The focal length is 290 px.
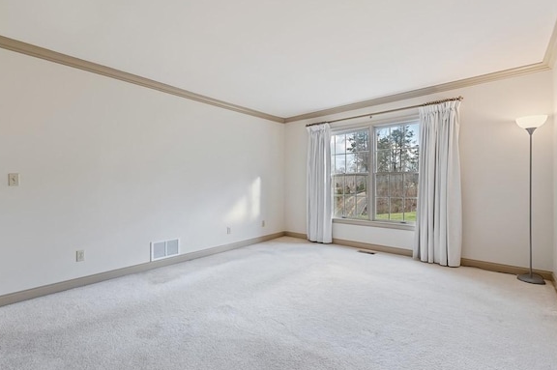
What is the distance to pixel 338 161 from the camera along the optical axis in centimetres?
551

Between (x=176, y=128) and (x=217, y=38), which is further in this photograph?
(x=176, y=128)

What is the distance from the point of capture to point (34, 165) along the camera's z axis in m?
2.79

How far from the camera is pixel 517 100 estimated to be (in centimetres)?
365

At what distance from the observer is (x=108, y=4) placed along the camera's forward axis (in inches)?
86.1

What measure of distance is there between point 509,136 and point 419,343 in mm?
3068

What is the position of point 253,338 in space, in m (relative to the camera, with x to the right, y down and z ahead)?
(-0.19, 1.14, 2.11)

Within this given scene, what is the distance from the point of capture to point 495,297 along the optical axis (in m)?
2.91

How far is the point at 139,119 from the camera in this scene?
3660mm

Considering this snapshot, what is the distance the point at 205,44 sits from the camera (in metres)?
2.83

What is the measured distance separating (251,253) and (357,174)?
2.36 m

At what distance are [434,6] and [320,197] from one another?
141 inches

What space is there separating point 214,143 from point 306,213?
7.55 ft

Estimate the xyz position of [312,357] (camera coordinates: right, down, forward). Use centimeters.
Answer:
(22, 114, 189)

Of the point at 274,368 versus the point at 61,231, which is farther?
the point at 61,231

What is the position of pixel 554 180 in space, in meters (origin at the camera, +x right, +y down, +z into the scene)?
(3.12, -0.05, 3.32)

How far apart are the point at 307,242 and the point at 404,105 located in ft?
9.53

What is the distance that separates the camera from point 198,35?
265cm

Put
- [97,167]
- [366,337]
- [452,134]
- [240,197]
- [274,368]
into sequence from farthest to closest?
1. [240,197]
2. [452,134]
3. [97,167]
4. [366,337]
5. [274,368]

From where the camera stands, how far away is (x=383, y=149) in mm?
4960

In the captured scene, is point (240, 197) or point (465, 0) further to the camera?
point (240, 197)

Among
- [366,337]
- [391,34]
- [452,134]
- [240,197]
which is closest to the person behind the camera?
[366,337]

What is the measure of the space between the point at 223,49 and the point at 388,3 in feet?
5.16
